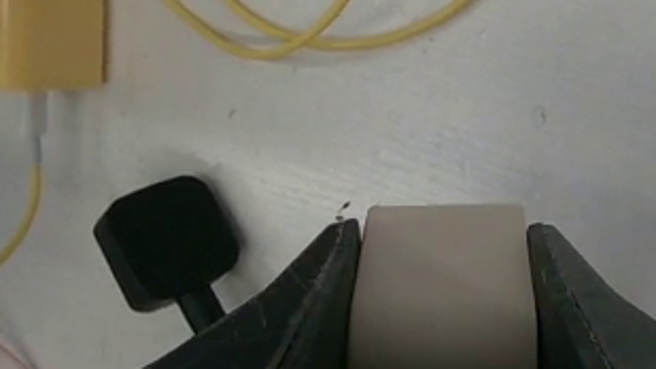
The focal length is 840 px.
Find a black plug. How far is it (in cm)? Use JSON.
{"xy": [168, 238], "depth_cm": 25.5}
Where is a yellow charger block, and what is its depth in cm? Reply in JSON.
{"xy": [32, 9], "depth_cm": 25.2}
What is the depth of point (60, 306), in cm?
30.3
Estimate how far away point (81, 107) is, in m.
0.288
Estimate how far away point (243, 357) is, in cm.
8.7
